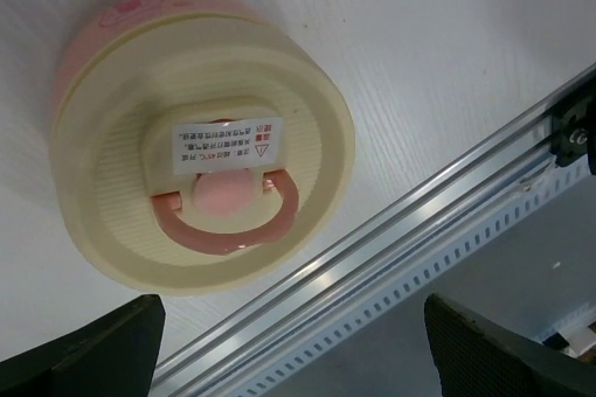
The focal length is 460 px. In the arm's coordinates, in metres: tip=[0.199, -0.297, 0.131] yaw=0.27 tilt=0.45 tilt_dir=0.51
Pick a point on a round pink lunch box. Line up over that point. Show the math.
Round pink lunch box: at (82, 51)
Spot straight below the gripper: (234, 209)
Offset right in the picture ≈ -0.038 m
Offset up in the picture ≈ 0.059 m
Picture right, in the arm's axes = (cos(yaw), sin(yaw)) = (cos(0.27), sin(0.27)) = (0.964, 0.267)
Picture up, in the arm's axes = (-sin(yaw), cos(yaw)) = (-0.267, 0.964)
Move = offset right · picture right + offset up · picture up = -0.038 · (0.964, 0.267) + 0.059 · (-0.267, 0.964) = (-0.052, 0.047) m
Goal = tip + move = (0.199, -0.297) + (-0.052, 0.047) = (0.147, -0.250) m
Length of the move = √((-0.052)² + 0.047²) = 0.070 m
Already lined up (within 0.02 m)? 0.070 ≥ 0.02, so no
